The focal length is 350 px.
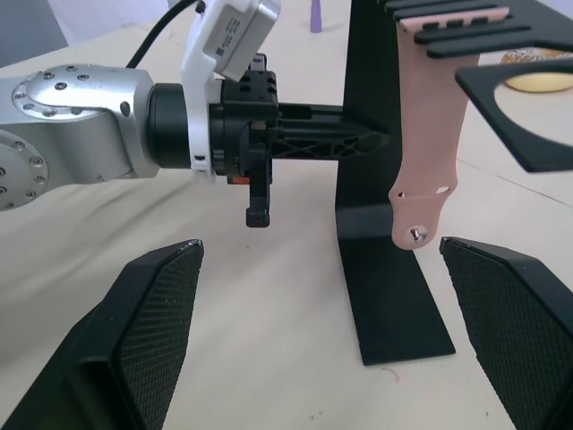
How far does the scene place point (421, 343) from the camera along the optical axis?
206 millimetres

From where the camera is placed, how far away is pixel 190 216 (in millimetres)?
297

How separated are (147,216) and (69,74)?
138 millimetres

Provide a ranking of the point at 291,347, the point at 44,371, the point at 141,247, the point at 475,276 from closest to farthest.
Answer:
the point at 44,371 < the point at 475,276 < the point at 291,347 < the point at 141,247

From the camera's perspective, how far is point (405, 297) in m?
0.226

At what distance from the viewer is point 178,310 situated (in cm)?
8.3

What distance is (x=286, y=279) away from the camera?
0.247 metres

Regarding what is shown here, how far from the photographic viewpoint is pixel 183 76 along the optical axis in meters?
0.170

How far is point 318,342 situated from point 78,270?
0.187 meters

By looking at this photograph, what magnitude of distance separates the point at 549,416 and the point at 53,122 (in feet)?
0.694

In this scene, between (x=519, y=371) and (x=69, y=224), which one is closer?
(x=519, y=371)

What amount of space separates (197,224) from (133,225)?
0.055 metres

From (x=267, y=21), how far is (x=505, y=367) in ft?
0.506

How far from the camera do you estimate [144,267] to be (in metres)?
0.074

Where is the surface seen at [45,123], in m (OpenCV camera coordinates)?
(-0.118, -0.045, 0.173)

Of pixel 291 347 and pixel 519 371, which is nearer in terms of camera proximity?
pixel 519 371

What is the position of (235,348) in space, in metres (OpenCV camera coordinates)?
(-0.030, 0.081, 0.213)

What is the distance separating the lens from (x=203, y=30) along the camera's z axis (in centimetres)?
15.5

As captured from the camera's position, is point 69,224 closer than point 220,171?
No

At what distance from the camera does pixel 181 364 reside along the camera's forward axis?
3.34 inches

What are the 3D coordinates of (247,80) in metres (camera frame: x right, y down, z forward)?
(-0.022, -0.079, 0.207)

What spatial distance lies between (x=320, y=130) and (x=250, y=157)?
45 mm

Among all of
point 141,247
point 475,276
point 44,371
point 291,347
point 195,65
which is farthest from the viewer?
point 141,247
